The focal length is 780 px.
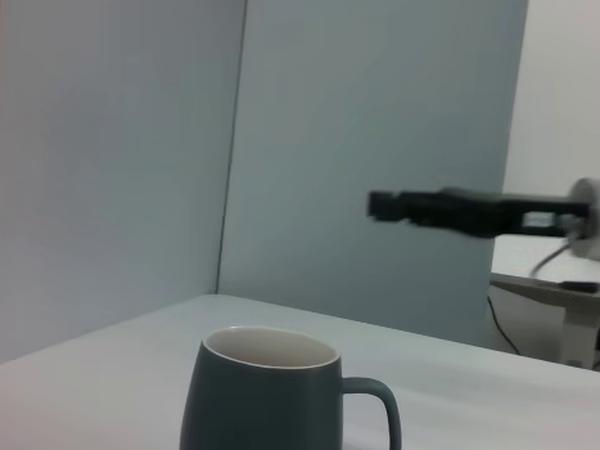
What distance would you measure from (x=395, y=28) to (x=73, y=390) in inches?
22.62

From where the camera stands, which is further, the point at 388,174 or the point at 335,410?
the point at 388,174

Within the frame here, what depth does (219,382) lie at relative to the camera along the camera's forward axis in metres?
0.42

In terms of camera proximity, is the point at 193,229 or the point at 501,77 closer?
the point at 193,229

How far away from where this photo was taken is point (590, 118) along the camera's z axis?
226.6 centimetres

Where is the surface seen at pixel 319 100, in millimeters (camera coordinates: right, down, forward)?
(23, -148, 930)

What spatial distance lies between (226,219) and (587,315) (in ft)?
2.75

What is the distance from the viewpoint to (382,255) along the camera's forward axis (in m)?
0.98

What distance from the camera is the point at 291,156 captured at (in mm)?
935

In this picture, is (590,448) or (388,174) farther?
(388,174)

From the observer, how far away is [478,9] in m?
0.96

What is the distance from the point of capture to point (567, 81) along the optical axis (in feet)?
7.46

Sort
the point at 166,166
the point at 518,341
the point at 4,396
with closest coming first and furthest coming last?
1. the point at 4,396
2. the point at 166,166
3. the point at 518,341

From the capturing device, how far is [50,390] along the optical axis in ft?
1.91

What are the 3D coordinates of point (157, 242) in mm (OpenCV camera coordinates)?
(-146, 18, 797)

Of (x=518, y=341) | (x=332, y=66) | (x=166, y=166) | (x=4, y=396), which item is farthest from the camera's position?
(x=518, y=341)

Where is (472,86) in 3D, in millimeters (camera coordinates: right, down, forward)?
(211, -170, 973)

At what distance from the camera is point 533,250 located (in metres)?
1.83

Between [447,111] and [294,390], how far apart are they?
0.63m

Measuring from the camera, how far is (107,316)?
743mm

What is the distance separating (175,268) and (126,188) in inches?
5.48

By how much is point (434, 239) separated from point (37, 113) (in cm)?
55.5

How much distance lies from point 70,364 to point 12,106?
8.49 inches
